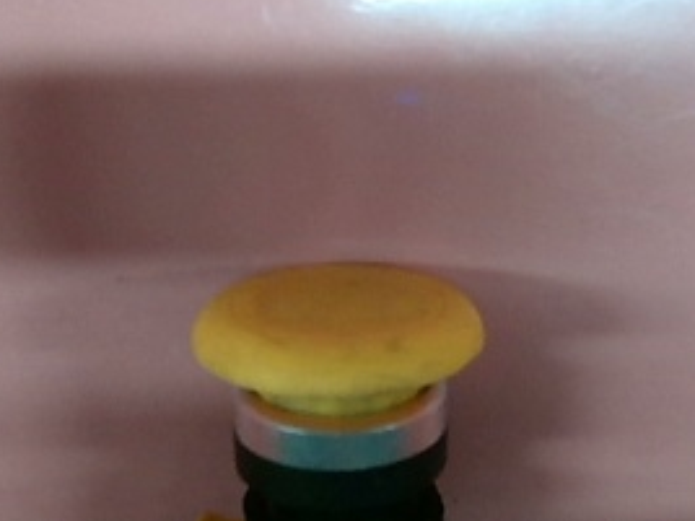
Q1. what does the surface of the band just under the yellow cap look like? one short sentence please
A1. it's a smooth, shiny silvery band.

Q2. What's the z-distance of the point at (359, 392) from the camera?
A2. 13.7 cm

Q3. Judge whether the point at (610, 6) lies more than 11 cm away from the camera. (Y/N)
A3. Y

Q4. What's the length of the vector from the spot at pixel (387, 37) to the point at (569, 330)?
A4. 5.2 cm

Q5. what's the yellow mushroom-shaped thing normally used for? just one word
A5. pressing

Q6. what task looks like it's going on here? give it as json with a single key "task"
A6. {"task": "pressing a button"}

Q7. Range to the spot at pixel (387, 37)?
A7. 14.8 cm

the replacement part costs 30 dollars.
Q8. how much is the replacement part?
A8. 30 dollars

